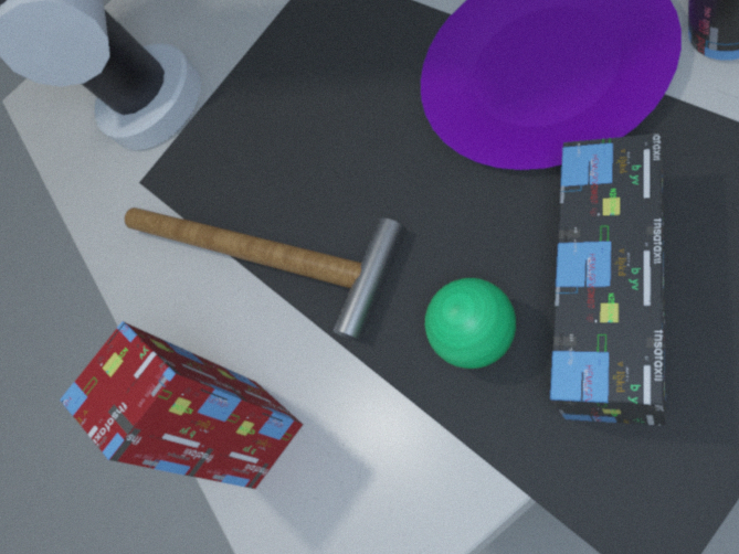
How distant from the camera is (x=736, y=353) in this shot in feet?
1.538

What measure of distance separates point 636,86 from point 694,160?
0.276ft

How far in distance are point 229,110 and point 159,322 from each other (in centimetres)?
25.7

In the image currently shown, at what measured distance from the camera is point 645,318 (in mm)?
435

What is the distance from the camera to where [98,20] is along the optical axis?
674 millimetres

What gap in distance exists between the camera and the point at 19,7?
63.3cm

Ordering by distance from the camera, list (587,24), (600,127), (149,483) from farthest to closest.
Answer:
(149,483) → (587,24) → (600,127)

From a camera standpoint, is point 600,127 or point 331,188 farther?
point 331,188

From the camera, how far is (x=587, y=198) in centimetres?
48.4

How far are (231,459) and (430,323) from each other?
7.51 inches

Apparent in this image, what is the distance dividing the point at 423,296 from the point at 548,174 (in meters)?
0.153

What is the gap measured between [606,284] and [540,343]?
0.092m

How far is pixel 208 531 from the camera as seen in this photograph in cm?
148.2

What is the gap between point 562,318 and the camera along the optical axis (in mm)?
458

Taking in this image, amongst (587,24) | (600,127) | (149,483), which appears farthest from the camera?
(149,483)

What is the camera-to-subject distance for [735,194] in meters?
0.511

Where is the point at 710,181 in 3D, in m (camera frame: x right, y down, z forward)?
(0.271, -0.076, 0.523)

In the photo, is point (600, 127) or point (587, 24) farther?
point (587, 24)

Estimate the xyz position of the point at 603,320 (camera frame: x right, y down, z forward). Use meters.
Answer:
(0.157, 0.029, 0.446)

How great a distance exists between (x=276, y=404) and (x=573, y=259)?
0.282m

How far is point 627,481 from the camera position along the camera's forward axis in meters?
0.466

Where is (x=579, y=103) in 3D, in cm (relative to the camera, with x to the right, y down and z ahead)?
(18.8, -15.5, 59.3)
